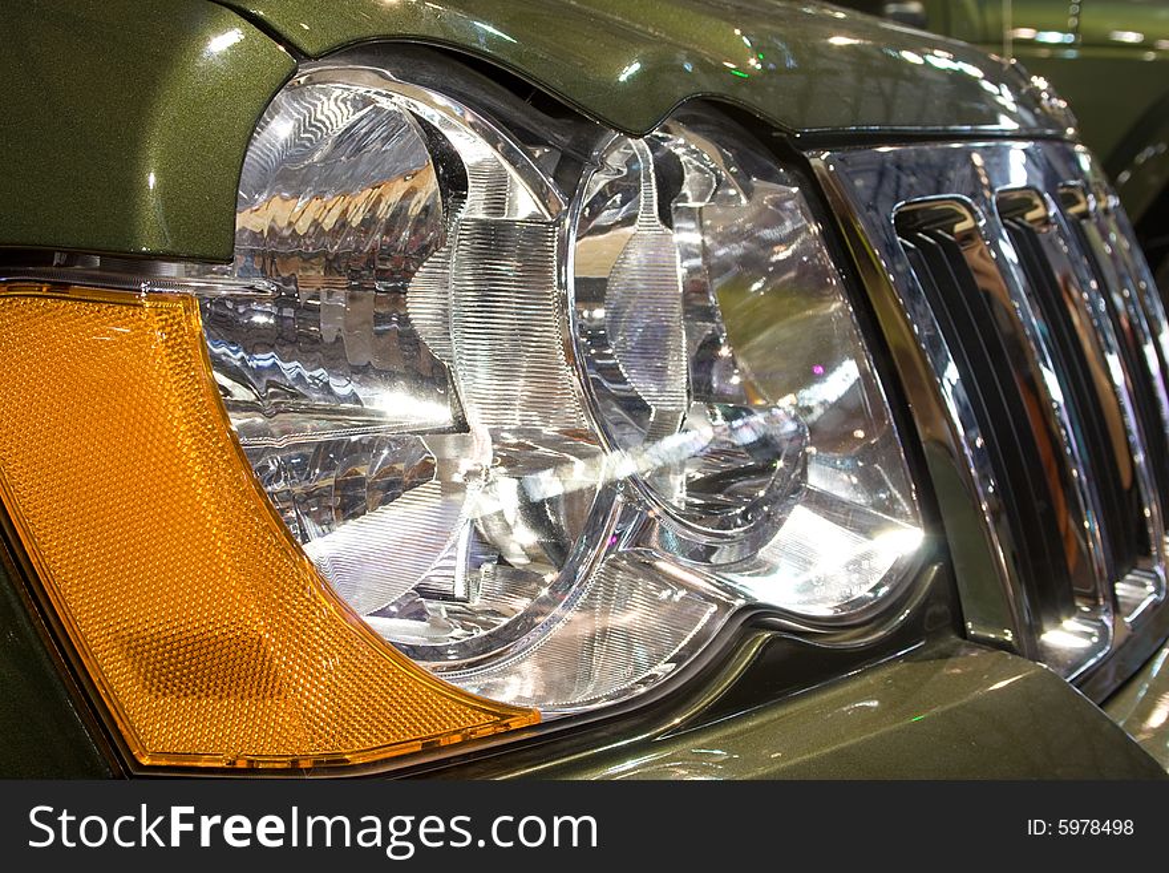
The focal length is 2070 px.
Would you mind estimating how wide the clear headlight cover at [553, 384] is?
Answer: 0.300 m
